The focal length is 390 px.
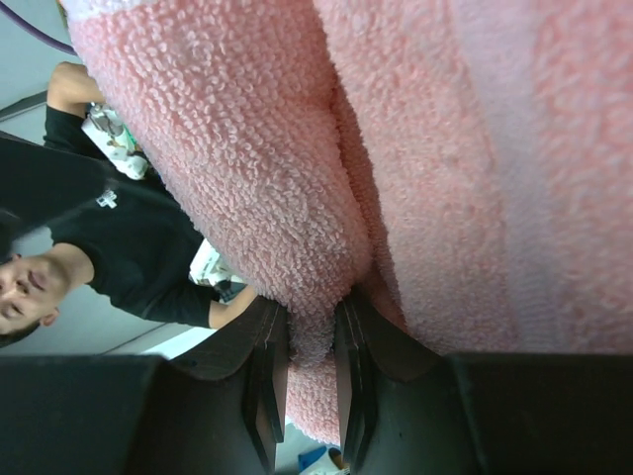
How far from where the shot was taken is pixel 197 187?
0.327ft

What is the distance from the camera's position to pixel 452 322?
9.8 cm

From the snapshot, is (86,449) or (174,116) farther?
(174,116)

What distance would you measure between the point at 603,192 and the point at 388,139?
0.04 m

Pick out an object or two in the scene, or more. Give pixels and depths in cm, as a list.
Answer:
- pink towel (248, 169): 9.5 cm

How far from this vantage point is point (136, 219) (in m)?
1.11

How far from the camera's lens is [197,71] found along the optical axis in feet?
0.28

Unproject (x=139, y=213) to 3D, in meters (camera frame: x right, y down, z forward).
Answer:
(-0.499, -0.066, 1.110)

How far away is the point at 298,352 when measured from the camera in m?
0.12

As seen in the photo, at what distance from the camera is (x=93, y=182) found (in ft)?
0.50

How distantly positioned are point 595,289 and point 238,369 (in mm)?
64

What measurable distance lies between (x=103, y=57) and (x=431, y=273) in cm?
9.0

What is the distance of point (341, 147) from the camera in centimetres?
10.8

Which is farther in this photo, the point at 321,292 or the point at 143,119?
the point at 321,292

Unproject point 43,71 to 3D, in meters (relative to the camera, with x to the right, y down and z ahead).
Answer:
(-1.530, -0.926, 2.169)

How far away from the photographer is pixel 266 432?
0.256 ft

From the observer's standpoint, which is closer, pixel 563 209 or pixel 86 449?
pixel 86 449

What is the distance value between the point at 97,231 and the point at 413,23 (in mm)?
1203
